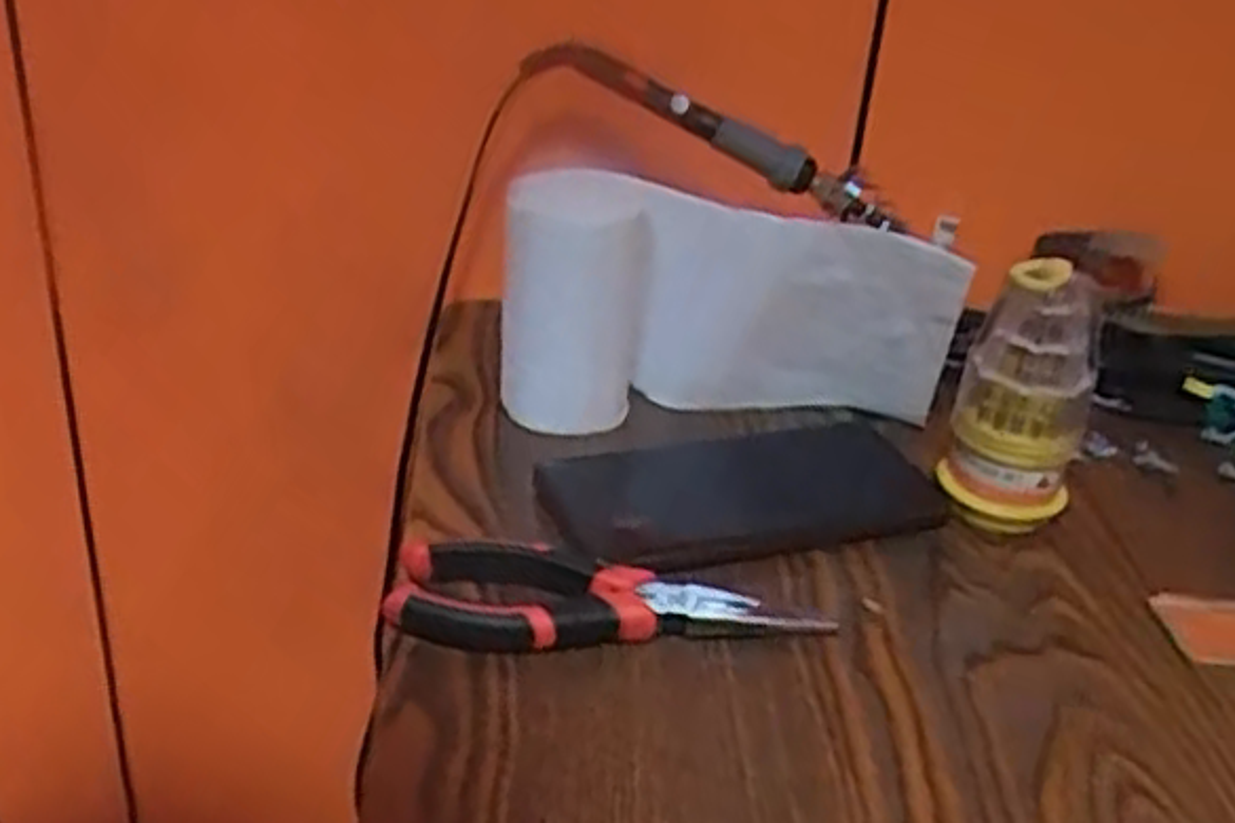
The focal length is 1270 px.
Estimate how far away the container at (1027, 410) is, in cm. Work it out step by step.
Opposite edges: (1065, 259), (990, 529)
Physical size across the line of sight ≈ 11.2 cm
Apparent size = sqrt((1065 - 990)^2 + (529 - 259)^2) = 280 px
Distance from the camera = focal length * physical size / apparent size = 1270 * 11.2 / 280 = 50.8 cm
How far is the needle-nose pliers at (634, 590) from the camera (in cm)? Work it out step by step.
Opposite edges: (384, 619), (835, 622)
Physical size across the line of sight ≈ 16.3 cm
Apparent size = sqrt((835 - 384)^2 + (622 - 619)^2) = 451 px
Distance from the camera = focal length * physical size / apparent size = 1270 * 16.3 / 451 = 45.9 cm
